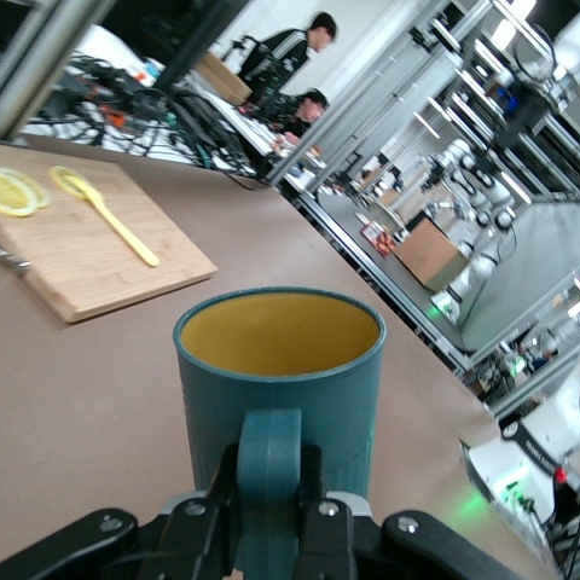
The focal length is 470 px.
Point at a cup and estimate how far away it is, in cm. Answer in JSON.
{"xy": [279, 363], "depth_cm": 20.7}
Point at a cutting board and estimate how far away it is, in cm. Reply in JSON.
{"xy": [86, 272], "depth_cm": 47.9}
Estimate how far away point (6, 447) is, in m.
0.306
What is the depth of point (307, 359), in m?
0.205
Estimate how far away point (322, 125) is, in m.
1.614
